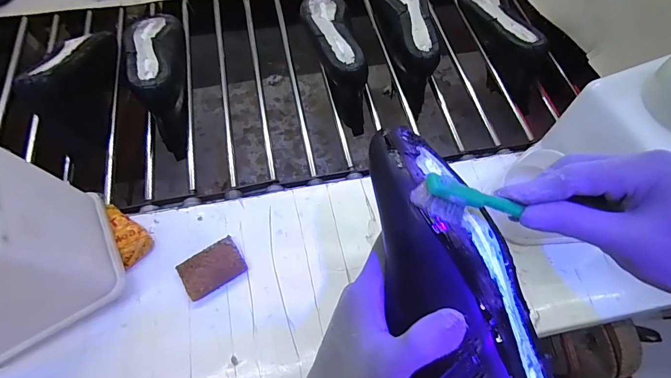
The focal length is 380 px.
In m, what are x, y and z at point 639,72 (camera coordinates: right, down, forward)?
(0.319, -0.122, 0.371)

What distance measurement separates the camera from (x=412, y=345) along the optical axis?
0.706 feet

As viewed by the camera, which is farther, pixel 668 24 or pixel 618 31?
pixel 618 31

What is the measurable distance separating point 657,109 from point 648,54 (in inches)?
6.05

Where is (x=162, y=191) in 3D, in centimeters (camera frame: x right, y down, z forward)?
(-31.9, 0.4, 72.7)

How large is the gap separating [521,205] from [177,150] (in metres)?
0.53

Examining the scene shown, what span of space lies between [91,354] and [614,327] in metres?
0.96

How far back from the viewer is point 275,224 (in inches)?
19.53

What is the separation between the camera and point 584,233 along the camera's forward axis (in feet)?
0.72

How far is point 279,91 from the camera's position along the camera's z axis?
0.85m

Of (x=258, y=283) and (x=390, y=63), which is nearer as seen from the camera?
(x=258, y=283)

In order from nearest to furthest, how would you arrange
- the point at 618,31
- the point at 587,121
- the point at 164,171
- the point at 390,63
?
the point at 587,121, the point at 618,31, the point at 390,63, the point at 164,171

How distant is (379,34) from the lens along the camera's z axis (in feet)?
2.29

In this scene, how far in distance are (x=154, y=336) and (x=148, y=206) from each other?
0.598 ft

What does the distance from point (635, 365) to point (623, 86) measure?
0.76 m

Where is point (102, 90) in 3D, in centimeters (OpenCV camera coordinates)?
(-36.5, -15.5, 61.2)

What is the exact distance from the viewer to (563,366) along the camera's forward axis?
0.90 metres

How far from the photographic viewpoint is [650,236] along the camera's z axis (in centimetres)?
19.9

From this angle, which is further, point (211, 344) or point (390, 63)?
point (390, 63)

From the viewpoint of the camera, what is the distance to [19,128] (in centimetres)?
64.6

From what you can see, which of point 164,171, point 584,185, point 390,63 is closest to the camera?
point 584,185

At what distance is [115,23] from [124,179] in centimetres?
33.3

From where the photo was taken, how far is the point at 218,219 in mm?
502
